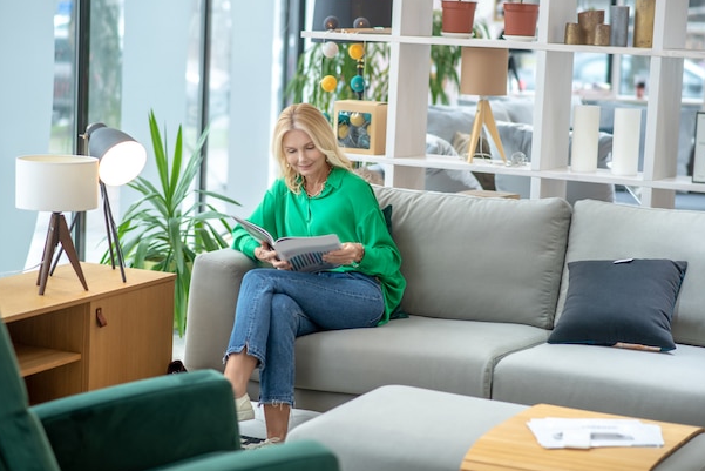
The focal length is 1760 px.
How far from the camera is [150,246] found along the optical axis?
7901mm

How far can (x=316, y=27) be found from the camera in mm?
7437

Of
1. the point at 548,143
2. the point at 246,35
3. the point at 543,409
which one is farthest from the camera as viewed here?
the point at 246,35

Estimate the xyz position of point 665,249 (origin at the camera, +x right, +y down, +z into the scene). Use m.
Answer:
(1.01, 0.05, 5.66)

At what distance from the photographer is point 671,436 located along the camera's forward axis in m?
4.08

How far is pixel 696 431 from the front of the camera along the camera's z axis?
13.7 feet

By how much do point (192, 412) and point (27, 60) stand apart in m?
3.88

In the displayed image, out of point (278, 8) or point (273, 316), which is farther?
point (278, 8)

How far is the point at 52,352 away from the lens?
558 cm

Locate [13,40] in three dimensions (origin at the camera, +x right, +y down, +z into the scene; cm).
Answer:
(-139, -80, 726)

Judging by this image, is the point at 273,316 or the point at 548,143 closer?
the point at 273,316

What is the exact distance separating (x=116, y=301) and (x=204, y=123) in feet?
13.5

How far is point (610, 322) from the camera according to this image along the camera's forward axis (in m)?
5.42

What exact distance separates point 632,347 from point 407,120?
202cm

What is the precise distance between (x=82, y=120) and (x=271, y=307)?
2623 mm

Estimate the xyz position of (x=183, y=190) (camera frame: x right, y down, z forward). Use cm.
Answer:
(-77, -20, 801)

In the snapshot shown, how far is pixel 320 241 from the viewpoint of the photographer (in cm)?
547

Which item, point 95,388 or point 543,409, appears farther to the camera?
point 95,388

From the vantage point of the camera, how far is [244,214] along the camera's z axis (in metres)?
10.4

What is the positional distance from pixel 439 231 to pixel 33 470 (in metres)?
3.33

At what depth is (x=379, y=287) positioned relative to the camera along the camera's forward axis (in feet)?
19.1

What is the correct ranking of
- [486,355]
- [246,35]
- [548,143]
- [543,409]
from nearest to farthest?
[543,409], [486,355], [548,143], [246,35]

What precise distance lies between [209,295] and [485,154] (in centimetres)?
180
